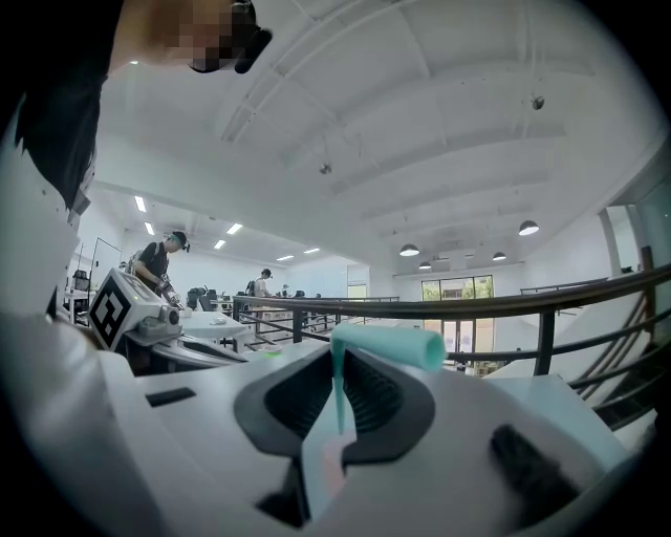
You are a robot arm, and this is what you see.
Q1. Which object has the greater depth, the spot at pixel [449, 314] or the spot at pixel [311, 309]?
A. the spot at pixel [449, 314] B. the spot at pixel [311, 309]
A1. B

Q2. Distance of the spot at pixel [411, 195] from the lens?
A. 4.08m B. 2.83m C. 1.96m D. 5.89m
A2. A

Q3. Work out how far the spot at pixel [282, 128] is from the camera's viewpoint.
A. 4.03m B. 14.91m C. 7.75m D. 2.09m
A3. D

Q4. Say the depth of the spot at pixel [348, 173].
A. 2.01m B. 3.43m
A4. B

